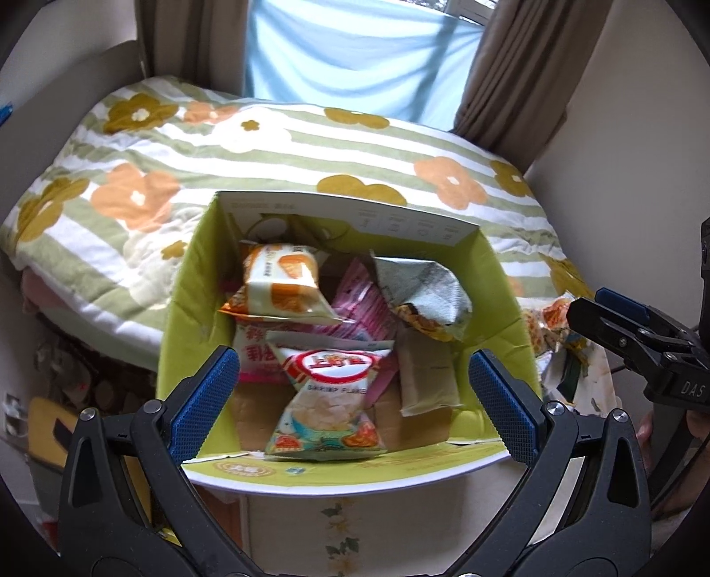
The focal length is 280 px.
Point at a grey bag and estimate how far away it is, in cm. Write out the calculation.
Pixel: (421, 289)
Edges: (404, 322), (436, 262)
Size in pixels = √((436 − 404)² + (322 − 262)²) = 68 px
True size ≈ 6.8 cm
Depth = focal length × true size ÷ size in pixels = 280 × 6.8 ÷ 68 = 28.0 cm
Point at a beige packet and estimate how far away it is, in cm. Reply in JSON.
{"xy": [428, 377], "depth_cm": 26.9}
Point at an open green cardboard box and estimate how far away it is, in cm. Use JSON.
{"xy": [186, 302], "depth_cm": 18.6}
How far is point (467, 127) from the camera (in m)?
1.132
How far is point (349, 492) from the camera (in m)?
0.123
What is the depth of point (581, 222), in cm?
85.9
